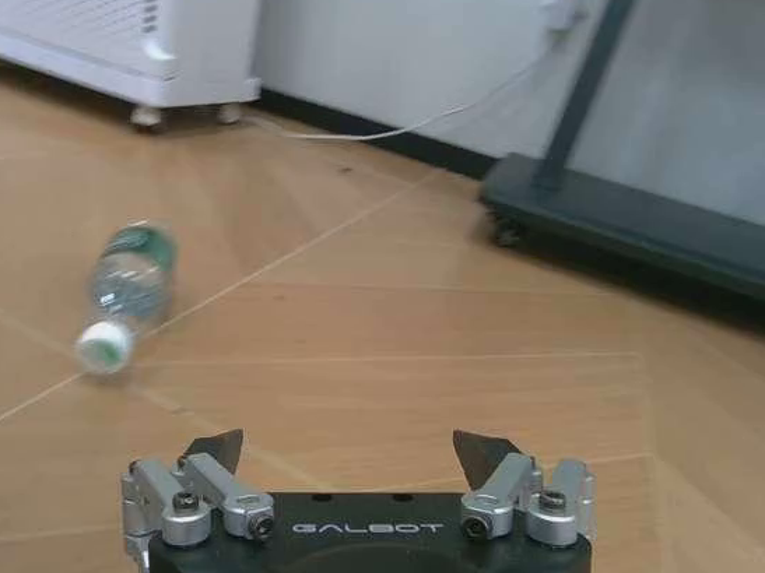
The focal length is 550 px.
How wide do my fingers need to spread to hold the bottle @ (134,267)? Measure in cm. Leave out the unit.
6

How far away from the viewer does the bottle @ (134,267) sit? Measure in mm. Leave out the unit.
422

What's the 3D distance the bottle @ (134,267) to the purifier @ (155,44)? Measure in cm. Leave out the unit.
60

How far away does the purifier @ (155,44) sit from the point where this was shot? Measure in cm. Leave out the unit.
86

